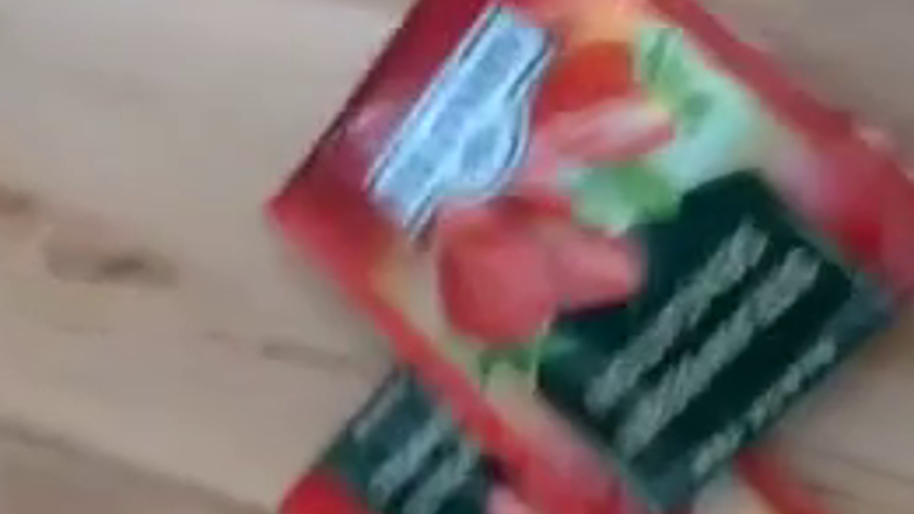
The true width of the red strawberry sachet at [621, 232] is 0.073 m.
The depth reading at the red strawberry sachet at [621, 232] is 0.151 m.
